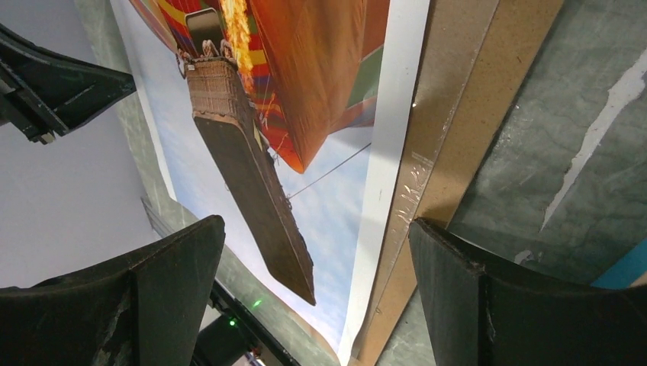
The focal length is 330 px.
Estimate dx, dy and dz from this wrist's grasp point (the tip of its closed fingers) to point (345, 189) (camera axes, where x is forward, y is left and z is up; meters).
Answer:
(0.035, -0.014, 0.014)

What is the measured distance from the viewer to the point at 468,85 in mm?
115

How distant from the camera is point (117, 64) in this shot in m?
0.370

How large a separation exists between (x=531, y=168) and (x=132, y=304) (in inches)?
4.99

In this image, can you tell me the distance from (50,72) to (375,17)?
301 mm

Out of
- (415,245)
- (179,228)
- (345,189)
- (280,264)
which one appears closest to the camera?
(415,245)

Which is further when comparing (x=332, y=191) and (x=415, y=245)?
(x=332, y=191)

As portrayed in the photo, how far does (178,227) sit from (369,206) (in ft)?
1.374

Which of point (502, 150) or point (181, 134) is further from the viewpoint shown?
point (181, 134)

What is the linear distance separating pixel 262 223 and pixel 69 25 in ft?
1.186

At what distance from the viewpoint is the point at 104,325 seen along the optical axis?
70 millimetres

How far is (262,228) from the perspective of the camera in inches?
11.25

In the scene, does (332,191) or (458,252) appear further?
(332,191)

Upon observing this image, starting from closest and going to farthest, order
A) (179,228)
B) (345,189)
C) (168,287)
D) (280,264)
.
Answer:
1. (168,287)
2. (345,189)
3. (280,264)
4. (179,228)

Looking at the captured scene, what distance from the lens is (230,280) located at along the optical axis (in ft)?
1.435

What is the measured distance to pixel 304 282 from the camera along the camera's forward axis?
0.278 metres

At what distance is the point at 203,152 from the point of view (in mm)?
298

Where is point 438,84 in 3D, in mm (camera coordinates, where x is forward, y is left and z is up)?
(123, -40, 36)

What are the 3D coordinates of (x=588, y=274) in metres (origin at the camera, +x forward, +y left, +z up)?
(0.115, -0.091, -0.033)

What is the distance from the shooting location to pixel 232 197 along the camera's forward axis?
0.983 ft

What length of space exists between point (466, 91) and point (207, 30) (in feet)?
0.543

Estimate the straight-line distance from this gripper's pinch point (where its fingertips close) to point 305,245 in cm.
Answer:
10.3

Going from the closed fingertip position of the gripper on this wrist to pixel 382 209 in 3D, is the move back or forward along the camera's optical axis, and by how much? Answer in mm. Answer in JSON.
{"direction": "forward", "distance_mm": 22}

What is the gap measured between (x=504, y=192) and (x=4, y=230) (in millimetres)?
615

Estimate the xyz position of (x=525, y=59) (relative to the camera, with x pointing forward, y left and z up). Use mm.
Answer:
(100, -60, 37)

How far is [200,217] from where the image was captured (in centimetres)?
39.7

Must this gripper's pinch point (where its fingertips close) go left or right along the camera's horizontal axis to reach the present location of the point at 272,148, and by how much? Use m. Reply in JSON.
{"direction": "left", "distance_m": 0.031}
